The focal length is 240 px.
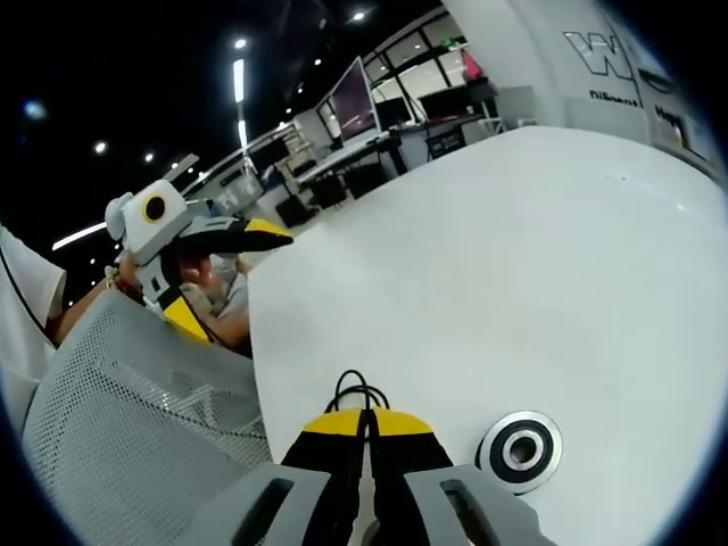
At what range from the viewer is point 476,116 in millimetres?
1671

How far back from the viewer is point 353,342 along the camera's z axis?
0.649 ft

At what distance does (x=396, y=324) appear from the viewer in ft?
0.633

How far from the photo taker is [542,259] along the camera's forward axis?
0.563 feet

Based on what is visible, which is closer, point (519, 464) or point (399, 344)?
point (519, 464)

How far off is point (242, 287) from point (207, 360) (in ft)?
1.820

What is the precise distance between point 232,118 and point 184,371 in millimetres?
4861

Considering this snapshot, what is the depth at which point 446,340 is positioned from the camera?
16.1 cm

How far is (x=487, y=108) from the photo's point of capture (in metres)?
1.628

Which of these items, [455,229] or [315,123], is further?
[315,123]

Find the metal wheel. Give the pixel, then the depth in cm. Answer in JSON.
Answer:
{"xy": [521, 449], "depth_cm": 7.2}

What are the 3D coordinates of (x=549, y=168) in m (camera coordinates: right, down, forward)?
(0.327, -0.217, 0.296)

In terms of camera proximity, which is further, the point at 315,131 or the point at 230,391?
the point at 315,131

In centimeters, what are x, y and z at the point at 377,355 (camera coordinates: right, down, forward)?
(0.8, 4.9, 17.7)

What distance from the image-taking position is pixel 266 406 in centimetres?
17.9

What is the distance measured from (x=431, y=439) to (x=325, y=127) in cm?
597.2

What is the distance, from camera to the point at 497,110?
1574mm

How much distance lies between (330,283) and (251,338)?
0.120 m
